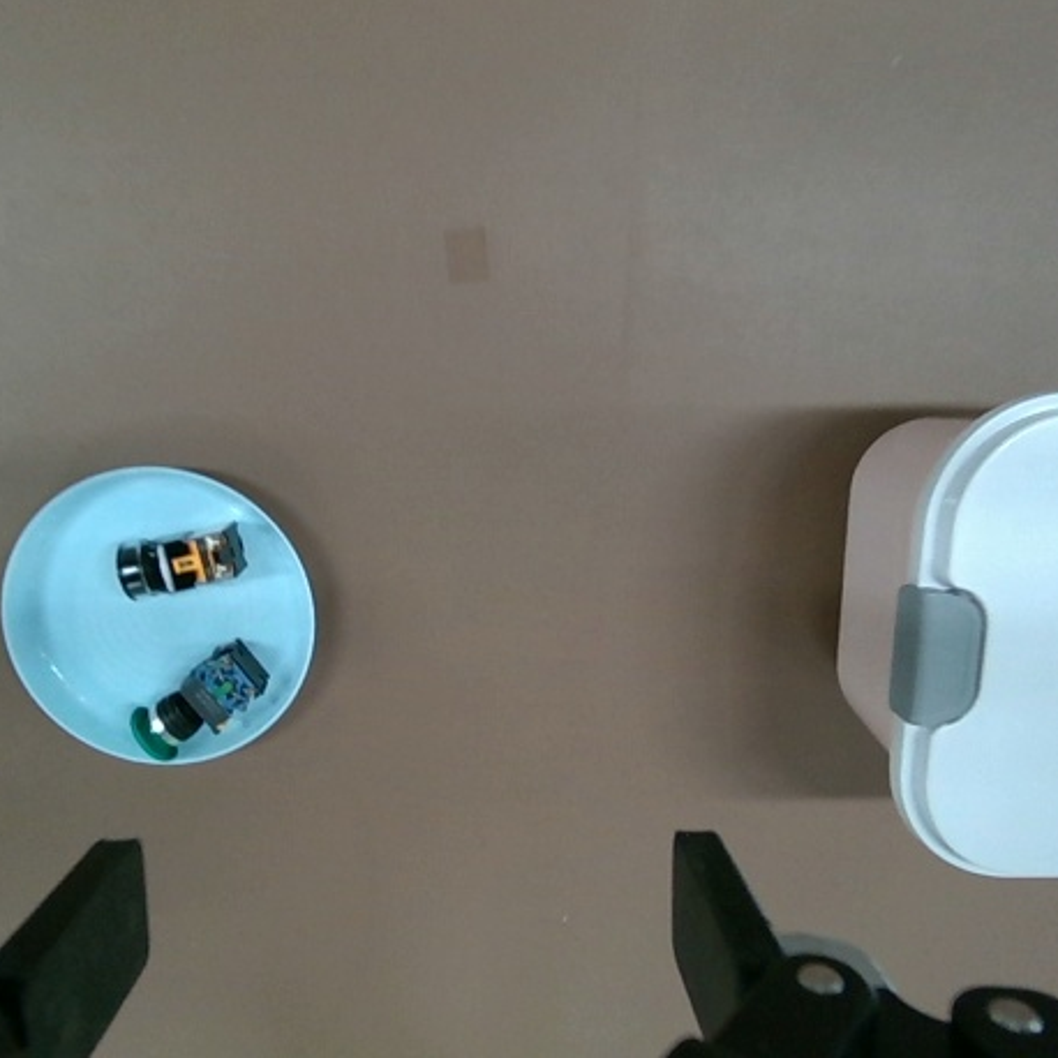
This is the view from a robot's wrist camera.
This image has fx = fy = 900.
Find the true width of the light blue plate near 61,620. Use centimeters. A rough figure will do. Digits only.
19
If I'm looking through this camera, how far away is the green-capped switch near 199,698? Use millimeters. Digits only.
523
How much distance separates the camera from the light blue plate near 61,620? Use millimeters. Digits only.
543
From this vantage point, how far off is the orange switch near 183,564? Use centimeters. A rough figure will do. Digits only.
51
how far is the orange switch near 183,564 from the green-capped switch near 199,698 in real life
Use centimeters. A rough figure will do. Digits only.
8
